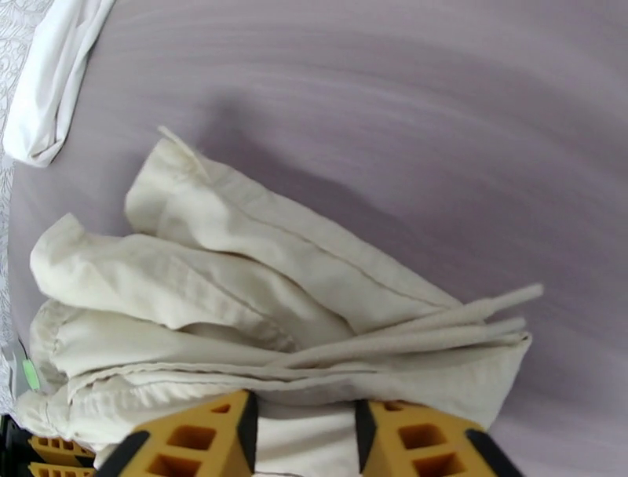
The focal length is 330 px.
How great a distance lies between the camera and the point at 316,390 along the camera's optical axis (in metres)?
0.083

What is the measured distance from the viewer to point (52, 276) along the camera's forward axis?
0.094m

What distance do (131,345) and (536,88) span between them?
0.160 meters

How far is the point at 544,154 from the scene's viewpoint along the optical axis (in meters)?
0.081

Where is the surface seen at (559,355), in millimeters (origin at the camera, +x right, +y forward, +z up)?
(81, 79, -38)

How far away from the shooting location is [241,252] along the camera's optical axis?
99mm

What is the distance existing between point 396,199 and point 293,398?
0.068 metres

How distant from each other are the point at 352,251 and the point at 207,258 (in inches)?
1.73

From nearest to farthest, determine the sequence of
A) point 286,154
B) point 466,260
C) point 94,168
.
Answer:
1. point 466,260
2. point 286,154
3. point 94,168

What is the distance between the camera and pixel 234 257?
0.327 ft

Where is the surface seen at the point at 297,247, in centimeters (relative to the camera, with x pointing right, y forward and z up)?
(-0.5, 9.7, -0.2)

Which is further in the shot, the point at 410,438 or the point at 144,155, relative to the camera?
the point at 144,155

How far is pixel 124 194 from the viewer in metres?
0.162

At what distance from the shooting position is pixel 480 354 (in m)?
0.082

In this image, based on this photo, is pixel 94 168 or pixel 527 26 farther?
pixel 94 168

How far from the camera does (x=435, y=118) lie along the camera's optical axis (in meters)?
0.096

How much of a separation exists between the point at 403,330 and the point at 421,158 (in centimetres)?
5.3

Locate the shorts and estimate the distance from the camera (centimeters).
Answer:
(235, 275), 9.7 centimeters
